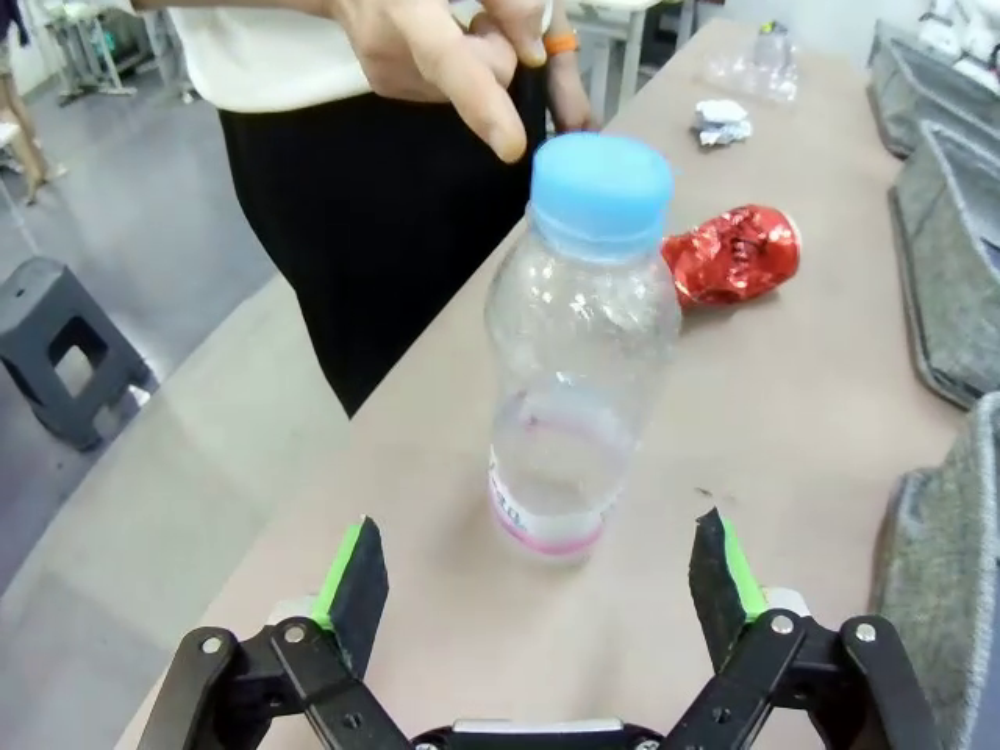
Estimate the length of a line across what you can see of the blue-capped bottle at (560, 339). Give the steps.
Real size ≈ 4.8 cm
Edge pixels: (486, 317), (663, 371)
Apparent size = √((663 − 486)² + (371 − 317)²) = 185 px
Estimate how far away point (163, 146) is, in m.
2.404
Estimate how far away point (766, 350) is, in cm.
30.7
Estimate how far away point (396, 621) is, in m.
0.217
